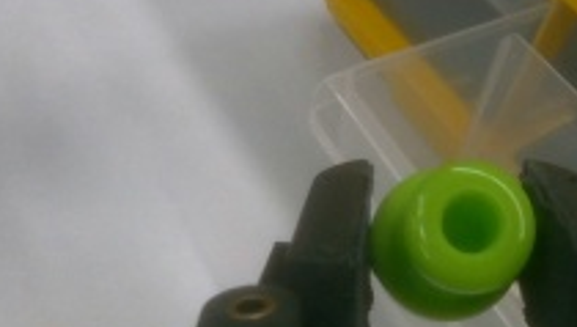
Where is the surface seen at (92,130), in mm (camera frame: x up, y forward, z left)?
(15, 291, 87)

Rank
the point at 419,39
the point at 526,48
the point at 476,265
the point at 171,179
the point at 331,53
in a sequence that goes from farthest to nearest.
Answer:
1. the point at 331,53
2. the point at 419,39
3. the point at 171,179
4. the point at 526,48
5. the point at 476,265

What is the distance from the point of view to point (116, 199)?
269mm

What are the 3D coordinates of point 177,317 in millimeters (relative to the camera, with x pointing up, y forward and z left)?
(-59, 238, 41)

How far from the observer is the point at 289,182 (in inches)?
10.92

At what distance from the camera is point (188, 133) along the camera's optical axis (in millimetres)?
293

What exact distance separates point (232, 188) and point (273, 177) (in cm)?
1.9

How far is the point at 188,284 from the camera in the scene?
246 millimetres

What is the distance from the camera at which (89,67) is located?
316mm

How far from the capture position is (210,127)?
0.295m

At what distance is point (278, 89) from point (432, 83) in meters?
0.126

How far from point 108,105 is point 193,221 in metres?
0.078

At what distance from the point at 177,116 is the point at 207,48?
0.050m

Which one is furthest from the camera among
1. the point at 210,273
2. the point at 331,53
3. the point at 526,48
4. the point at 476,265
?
the point at 331,53

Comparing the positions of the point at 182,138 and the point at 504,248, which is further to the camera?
the point at 182,138

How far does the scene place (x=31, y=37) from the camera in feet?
1.069

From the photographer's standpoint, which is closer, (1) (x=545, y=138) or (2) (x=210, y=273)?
(1) (x=545, y=138)

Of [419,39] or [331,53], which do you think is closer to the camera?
[419,39]

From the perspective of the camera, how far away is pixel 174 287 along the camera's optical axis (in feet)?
0.804

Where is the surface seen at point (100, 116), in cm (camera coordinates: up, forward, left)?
(2.2, 29.7, 8.6)

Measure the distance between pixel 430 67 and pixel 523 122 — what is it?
45 millimetres

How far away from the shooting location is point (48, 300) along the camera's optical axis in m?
0.240
